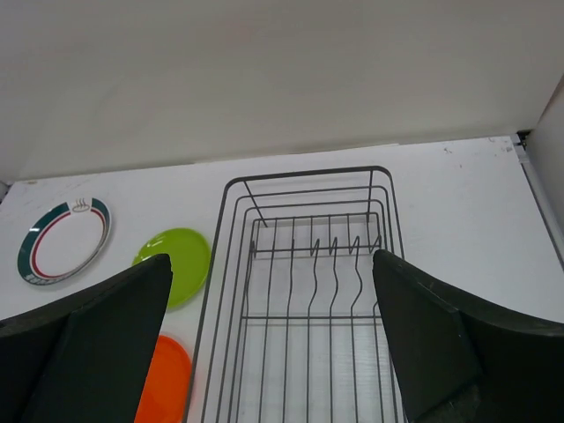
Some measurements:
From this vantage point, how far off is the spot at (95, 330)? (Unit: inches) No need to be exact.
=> 4in.
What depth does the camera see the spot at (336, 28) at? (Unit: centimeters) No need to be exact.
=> Somewhere near 49cm.
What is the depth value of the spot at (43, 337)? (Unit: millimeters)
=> The depth is 71mm.
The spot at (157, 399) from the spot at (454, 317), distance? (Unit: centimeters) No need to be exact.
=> 52cm
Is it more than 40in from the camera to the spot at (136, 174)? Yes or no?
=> No
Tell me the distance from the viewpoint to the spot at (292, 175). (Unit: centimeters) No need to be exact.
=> 55cm.
